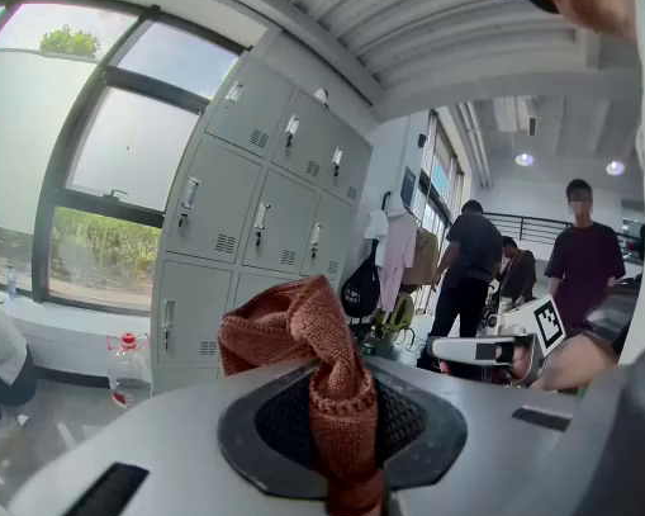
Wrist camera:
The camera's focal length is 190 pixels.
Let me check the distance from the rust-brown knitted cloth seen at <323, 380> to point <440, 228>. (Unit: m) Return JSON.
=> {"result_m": 5.695}
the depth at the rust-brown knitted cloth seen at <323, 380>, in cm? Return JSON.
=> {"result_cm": 7.7}
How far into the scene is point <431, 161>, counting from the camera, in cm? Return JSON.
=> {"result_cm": 366.2}
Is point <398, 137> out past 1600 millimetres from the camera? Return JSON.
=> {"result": true}
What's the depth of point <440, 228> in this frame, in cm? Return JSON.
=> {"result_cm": 469.3}
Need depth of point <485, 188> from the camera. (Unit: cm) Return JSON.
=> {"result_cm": 507.9}
